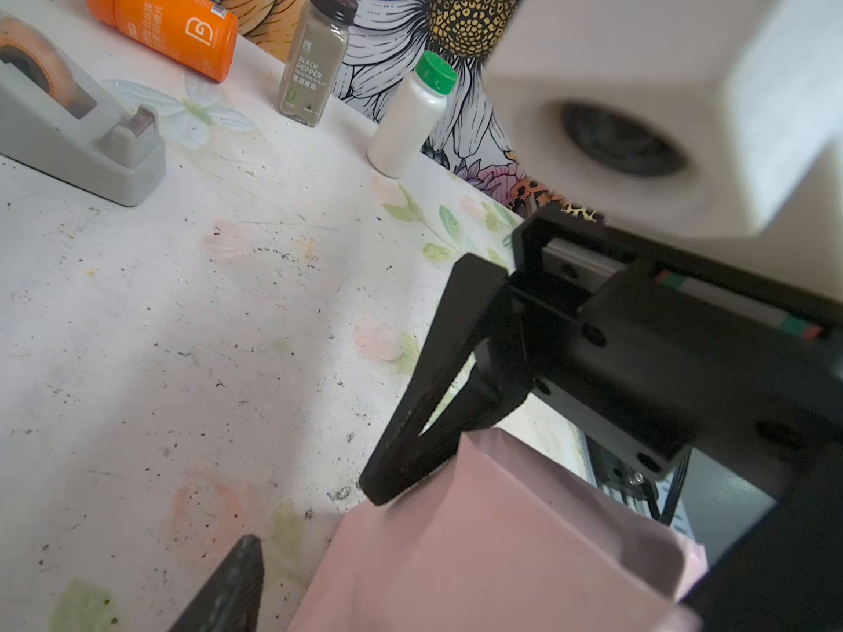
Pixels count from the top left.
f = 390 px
Prompt: How big is the gap between the gripper tips and the tape dispenser near <8, 92>?
(a) 0.123 m (b) 0.081 m (c) 0.286 m (d) 0.188 m
Response: c

Prompt: To center the orange bottle near <190, 30> on the gripper's axis, what sideways and vertical motion is required?
(a) left by 0.144 m, then up by 0.154 m (b) right by 0.144 m, then up by 0.154 m (c) right by 0.144 m, then down by 0.154 m (d) left by 0.144 m, then down by 0.154 m
Response: a

Prompt: How far does the arm still need to advance before the fingertips are even with the orange bottle near <190, 30>?
(a) 0.703 m (b) 0.342 m (c) 1.446 m
Response: b

